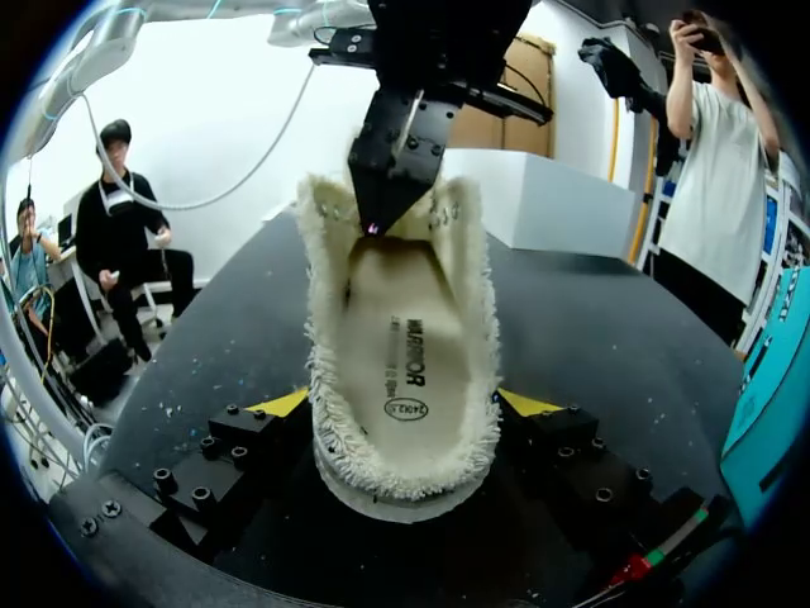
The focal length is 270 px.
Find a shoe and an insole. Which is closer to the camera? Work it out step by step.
Shoe: at (403, 323), depth ~ 14.8 cm
Insole: at (403, 374), depth ~ 11.9 cm
Compare the depths: 11.9 < 14.8
Answer: insole
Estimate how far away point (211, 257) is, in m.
1.444
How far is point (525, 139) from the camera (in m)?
1.246
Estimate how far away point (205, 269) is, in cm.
147.2
